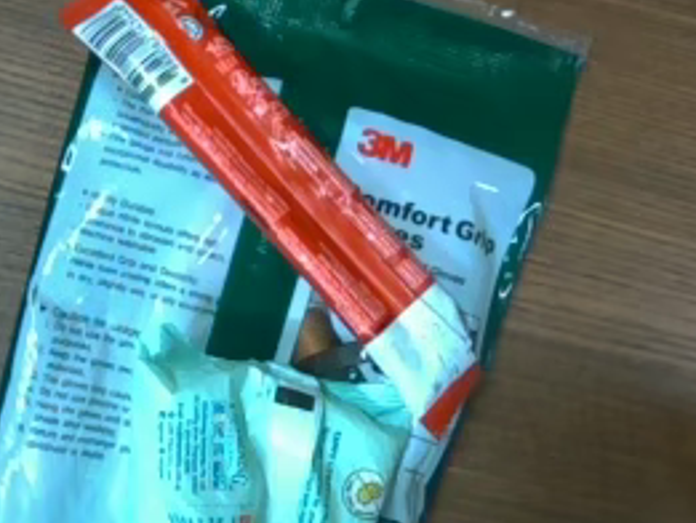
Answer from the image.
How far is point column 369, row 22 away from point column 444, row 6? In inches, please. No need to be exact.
1
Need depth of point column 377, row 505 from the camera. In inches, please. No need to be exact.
9
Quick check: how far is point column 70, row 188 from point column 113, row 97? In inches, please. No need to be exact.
1
